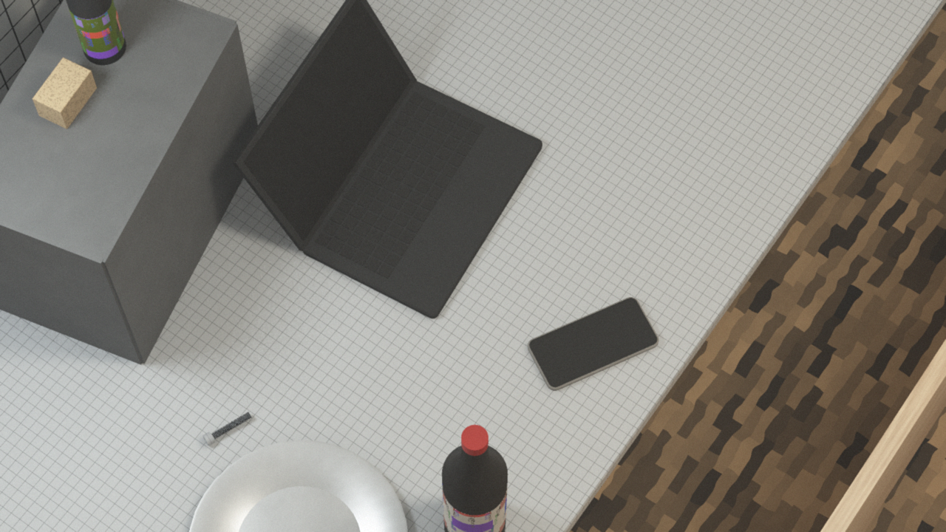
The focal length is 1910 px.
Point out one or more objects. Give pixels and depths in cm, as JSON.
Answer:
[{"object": "box", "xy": [64, 93], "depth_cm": 224.1}, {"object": "bottle", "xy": [474, 485], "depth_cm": 215.2}]

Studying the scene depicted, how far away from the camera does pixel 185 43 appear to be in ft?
7.61

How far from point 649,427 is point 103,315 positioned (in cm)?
105.3

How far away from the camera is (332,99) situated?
249.8 centimetres

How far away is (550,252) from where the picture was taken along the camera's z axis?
2.52 metres

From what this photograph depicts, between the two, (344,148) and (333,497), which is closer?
(333,497)

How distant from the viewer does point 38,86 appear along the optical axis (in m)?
2.29

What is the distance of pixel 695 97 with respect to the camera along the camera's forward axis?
2628 millimetres

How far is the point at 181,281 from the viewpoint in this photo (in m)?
2.48

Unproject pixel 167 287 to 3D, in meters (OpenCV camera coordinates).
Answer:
(-0.389, 0.028, 2.431)

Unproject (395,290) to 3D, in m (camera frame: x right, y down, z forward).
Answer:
(-0.101, 0.031, 2.485)

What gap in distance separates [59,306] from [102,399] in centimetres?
13.8

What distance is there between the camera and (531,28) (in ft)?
8.79

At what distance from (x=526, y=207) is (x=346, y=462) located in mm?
431

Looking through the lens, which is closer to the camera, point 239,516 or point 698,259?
point 239,516

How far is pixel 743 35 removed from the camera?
2.67m

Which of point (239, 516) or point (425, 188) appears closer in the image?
point (239, 516)

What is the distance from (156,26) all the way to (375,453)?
0.59 meters
